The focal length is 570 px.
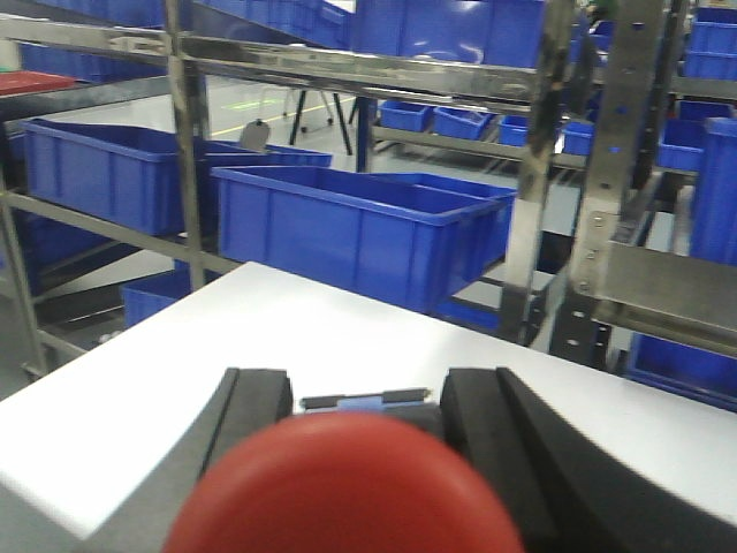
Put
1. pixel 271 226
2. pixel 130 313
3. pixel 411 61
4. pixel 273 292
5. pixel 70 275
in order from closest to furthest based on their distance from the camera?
pixel 411 61 < pixel 273 292 < pixel 271 226 < pixel 130 313 < pixel 70 275

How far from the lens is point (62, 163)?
4.149ft

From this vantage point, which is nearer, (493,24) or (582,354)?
(582,354)

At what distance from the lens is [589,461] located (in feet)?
0.271

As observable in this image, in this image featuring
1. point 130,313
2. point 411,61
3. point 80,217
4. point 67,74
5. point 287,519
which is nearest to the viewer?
point 287,519

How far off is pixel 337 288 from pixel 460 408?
785 millimetres

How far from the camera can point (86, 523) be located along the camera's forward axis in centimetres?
49.6

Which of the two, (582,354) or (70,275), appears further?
(70,275)

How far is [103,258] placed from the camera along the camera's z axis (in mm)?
1784

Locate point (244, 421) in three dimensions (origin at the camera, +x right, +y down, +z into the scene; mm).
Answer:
(-21, 28, 97)

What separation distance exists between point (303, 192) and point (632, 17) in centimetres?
53.8

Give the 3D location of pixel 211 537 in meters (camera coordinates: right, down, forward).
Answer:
(-0.018, 0.032, 0.065)

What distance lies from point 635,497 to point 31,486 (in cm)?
60.2

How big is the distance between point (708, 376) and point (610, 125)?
2.949ft

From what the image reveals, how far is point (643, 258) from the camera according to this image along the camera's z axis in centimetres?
64.0

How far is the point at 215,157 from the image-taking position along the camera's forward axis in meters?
1.230

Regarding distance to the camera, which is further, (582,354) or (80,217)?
(80,217)

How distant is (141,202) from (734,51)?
307.9 cm

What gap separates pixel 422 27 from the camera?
1173mm

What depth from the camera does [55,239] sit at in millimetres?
1658

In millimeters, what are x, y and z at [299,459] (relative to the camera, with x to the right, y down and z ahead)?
(-8, 24, 68)

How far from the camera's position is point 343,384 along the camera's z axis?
675 millimetres

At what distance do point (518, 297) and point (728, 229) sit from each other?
0.296 metres
